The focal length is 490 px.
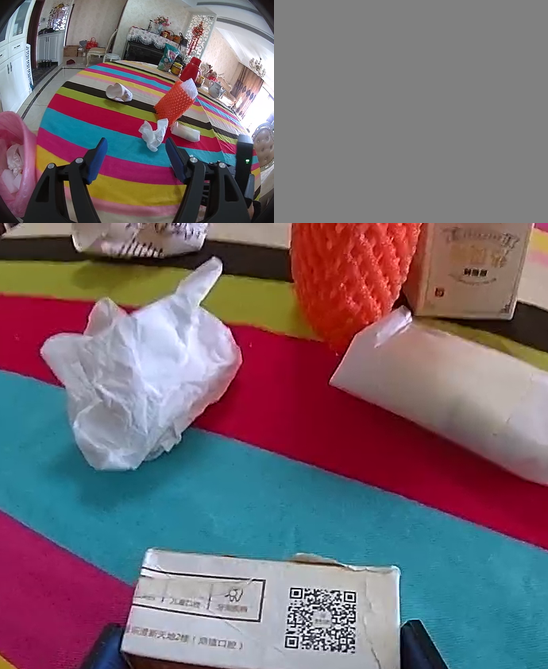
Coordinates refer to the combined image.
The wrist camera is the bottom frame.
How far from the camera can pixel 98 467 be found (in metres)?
0.159

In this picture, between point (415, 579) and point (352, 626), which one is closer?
point (352, 626)

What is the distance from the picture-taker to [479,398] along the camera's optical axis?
0.151 metres

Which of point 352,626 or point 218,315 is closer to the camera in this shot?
point 352,626

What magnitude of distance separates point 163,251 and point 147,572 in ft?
0.757

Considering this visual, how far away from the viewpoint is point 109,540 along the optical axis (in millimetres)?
153

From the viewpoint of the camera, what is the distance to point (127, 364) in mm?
148

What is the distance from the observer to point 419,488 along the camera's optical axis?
0.157m

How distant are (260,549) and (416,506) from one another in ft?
0.170

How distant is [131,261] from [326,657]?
0.279 meters

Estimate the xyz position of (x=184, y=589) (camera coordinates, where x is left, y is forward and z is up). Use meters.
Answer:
(0.022, 0.115, -0.035)

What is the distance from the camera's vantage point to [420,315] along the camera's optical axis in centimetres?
22.4

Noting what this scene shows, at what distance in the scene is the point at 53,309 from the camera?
268mm

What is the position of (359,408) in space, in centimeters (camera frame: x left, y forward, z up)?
(-3.3, 18.4, 1.5)

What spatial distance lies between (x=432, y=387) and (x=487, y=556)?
59 millimetres

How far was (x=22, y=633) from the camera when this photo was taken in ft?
0.427

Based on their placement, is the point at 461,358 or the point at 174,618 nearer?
the point at 174,618
